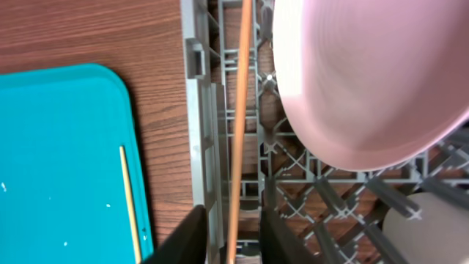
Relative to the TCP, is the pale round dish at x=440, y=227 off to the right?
yes
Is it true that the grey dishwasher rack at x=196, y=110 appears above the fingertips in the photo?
yes
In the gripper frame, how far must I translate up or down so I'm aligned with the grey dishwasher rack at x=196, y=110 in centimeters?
1.1 cm up
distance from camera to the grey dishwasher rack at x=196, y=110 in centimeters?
approximately 17.9 cm
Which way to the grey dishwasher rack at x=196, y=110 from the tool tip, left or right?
left
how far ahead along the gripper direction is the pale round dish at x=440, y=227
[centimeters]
approximately 6.9 cm
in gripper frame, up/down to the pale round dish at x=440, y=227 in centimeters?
7.8 cm down
